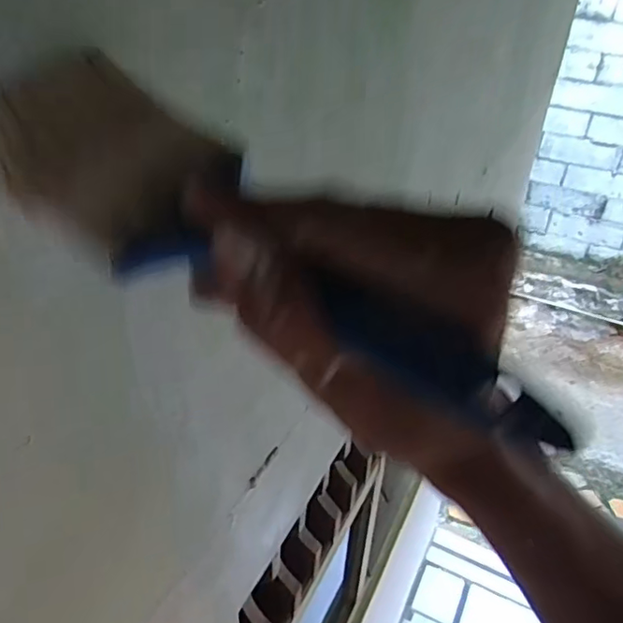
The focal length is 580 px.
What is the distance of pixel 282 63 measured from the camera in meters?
0.322

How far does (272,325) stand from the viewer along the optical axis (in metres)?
0.154

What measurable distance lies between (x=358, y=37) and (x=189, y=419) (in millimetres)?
281

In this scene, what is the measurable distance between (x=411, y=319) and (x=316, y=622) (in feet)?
4.246

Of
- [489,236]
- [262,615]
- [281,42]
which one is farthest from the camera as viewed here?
[262,615]

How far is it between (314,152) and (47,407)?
235mm

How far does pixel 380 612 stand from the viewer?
2596mm

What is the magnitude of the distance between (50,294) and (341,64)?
0.263m

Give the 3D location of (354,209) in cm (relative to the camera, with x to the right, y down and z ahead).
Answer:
(1.2, -2.7, 15.5)

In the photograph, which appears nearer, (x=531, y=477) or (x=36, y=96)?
(x=36, y=96)

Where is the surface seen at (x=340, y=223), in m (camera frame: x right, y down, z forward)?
(0.008, -0.023, 0.156)

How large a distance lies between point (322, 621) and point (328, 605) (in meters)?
0.035

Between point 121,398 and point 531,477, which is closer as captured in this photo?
point 531,477

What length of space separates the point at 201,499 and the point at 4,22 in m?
0.311

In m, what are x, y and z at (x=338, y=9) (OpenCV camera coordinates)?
(0.017, -0.187, 0.363)

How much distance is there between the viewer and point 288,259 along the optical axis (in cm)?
15.5

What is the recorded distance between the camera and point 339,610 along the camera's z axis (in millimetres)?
1294

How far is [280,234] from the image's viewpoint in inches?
6.09

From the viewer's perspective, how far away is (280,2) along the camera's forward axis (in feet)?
0.994

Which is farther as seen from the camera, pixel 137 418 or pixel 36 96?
pixel 137 418

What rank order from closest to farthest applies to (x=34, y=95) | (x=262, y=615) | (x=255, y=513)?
(x=34, y=95) < (x=255, y=513) < (x=262, y=615)

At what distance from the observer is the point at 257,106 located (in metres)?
0.313

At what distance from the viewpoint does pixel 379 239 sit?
15.5 cm
